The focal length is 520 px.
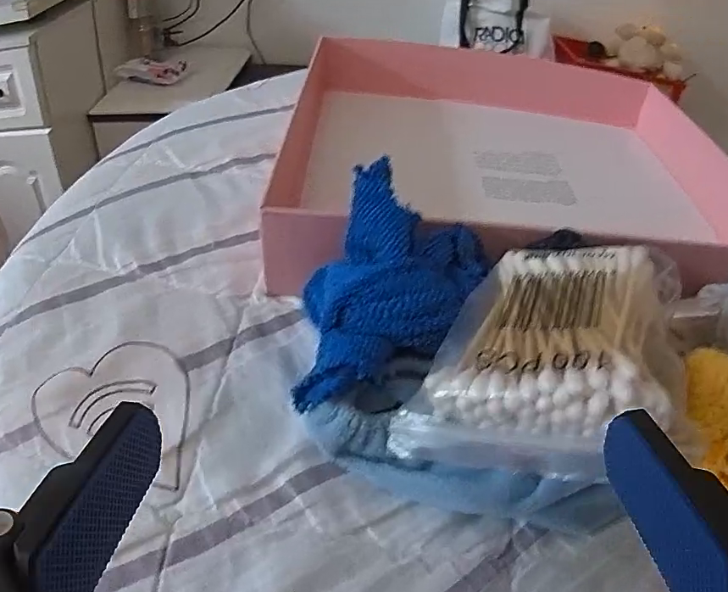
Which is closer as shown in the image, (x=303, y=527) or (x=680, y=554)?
(x=680, y=554)

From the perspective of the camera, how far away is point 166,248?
0.837 feet

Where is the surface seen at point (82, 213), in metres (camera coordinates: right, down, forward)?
(-0.163, -0.045, 0.271)

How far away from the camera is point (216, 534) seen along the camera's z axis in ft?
0.51

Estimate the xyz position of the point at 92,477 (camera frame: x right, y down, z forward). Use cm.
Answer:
(-4.3, 3.0, 7.3)

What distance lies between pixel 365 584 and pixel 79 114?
120.5 cm

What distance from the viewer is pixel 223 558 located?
0.494ft

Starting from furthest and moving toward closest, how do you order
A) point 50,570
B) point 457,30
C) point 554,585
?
point 457,30
point 554,585
point 50,570

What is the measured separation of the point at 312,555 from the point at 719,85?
78.35 inches

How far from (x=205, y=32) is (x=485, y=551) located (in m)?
1.56

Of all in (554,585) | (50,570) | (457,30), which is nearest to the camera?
(50,570)

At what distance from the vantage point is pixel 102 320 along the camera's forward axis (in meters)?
0.22

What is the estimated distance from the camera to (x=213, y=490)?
0.549 feet

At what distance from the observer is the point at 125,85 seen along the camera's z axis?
112.8 cm

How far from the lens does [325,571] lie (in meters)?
0.15

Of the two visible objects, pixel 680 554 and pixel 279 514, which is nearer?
pixel 680 554

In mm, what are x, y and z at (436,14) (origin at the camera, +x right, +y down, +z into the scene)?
(204, -800, 1350)

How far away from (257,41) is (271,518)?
4.917ft

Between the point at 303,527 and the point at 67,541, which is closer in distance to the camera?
the point at 67,541

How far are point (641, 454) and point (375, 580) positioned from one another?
0.325ft

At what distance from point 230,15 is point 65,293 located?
1.38 metres

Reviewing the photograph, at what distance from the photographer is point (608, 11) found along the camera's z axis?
1315 mm

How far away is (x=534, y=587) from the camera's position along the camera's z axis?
5.75 inches
